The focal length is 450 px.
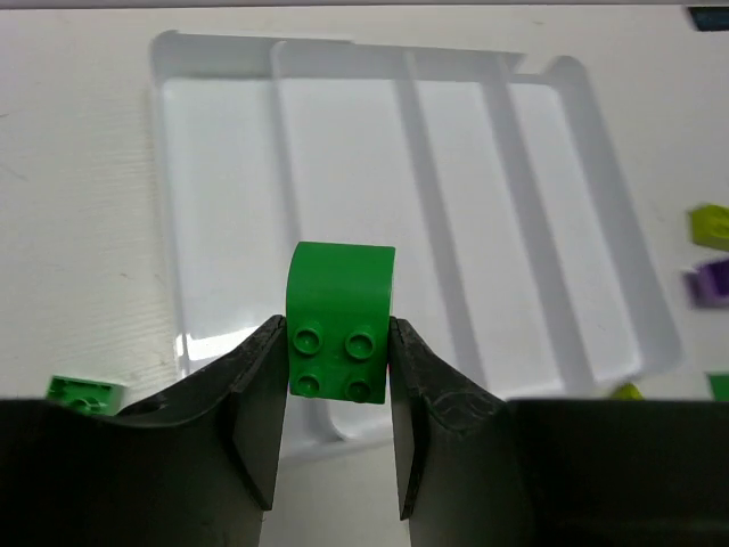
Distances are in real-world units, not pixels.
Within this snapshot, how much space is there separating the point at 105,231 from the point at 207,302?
0.262ft

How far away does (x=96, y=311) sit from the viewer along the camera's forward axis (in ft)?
0.89

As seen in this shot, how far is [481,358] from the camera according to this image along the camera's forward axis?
325mm

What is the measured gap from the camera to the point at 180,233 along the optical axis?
295 mm

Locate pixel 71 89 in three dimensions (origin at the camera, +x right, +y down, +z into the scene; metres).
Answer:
(-0.196, -0.130, 0.305)

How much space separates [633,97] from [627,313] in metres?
0.24

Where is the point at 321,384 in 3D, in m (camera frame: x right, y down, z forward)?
(-0.010, 0.033, 0.137)

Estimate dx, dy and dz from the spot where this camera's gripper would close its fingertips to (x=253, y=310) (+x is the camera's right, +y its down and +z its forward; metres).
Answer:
(-0.061, 0.005, 0.142)

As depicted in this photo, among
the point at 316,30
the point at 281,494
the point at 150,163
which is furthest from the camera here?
the point at 316,30

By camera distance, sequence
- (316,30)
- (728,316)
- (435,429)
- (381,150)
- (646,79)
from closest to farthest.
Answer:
1. (435,429)
2. (381,150)
3. (316,30)
4. (728,316)
5. (646,79)

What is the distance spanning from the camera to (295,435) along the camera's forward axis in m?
0.28

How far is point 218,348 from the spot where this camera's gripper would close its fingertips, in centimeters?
15.6

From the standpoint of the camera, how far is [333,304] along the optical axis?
0.433ft

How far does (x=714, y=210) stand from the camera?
40.9cm

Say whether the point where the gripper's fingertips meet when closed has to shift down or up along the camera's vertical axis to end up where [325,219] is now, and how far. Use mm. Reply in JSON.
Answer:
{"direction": "up", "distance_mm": 59}

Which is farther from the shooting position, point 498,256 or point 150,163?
point 498,256

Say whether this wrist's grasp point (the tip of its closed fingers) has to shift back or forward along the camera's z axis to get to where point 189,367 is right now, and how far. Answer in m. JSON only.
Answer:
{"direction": "forward", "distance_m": 0.122}

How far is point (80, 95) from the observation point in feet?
1.00

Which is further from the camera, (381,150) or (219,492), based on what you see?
(381,150)

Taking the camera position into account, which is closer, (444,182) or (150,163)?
(150,163)

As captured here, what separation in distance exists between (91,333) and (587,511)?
29.4cm

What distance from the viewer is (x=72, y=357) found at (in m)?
0.26

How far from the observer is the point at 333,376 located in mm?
139

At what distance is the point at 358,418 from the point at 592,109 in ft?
1.22

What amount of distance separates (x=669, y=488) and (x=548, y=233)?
0.38m

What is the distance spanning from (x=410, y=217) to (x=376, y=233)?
32mm

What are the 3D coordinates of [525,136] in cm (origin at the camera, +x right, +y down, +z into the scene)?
(15.2, -12.7, 39.8)
